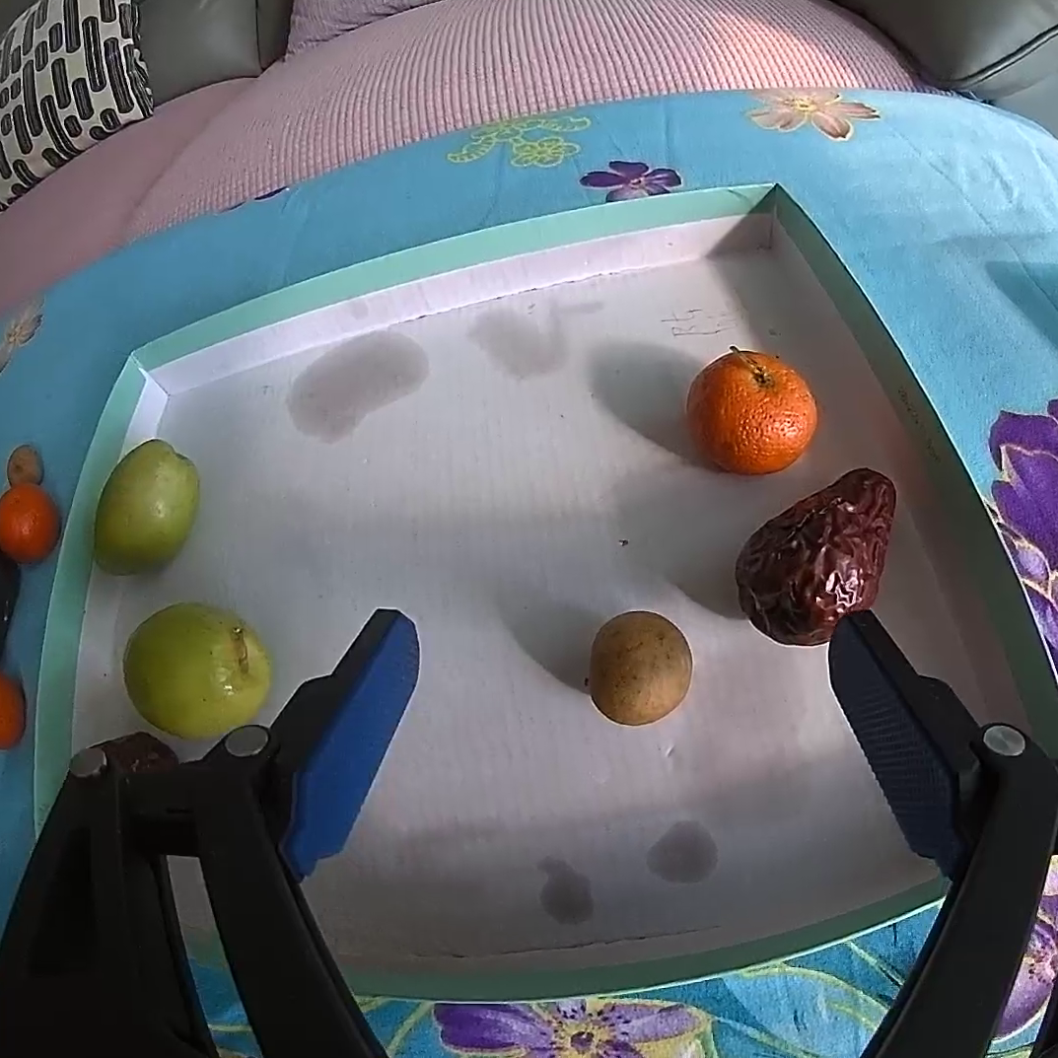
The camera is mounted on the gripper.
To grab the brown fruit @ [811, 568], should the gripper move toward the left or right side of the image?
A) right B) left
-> A
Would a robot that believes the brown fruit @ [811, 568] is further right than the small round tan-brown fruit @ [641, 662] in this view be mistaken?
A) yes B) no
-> B
